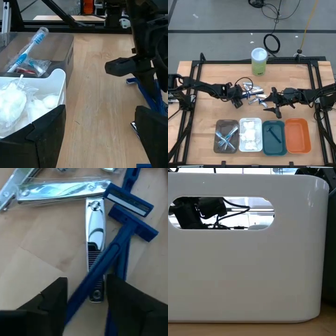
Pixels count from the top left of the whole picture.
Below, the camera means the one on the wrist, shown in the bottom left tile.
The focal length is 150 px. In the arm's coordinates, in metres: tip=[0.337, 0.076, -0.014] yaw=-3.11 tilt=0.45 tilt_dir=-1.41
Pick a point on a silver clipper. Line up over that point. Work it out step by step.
Silver clipper: at (95, 228)
Going straight down, the gripper lands at: (86, 279)
Error right in the image ≈ 0.006 m
Error up in the image ≈ 0.034 m
Image right, in the arm's axes = (cos(yaw), sin(yaw)) = (cos(-3.11), sin(-3.11)) = (-1.000, -0.032)
Image up, in the arm's axes = (-sin(yaw), cos(yaw)) = (0.032, -1.000)
Move = error right · image right + error up · image up = 0.006 · (-1.000, -0.032) + 0.034 · (0.032, -1.000) = (-0.005, -0.034) m
Target = tip + move = (0.337, 0.076) + (-0.005, -0.034) = (0.332, 0.042) m
Length of the move = √((-0.005)² + (-0.034)²) = 0.034 m
Lined up to begin with (within 0.02 m)? 0.034 ≥ 0.02, so no
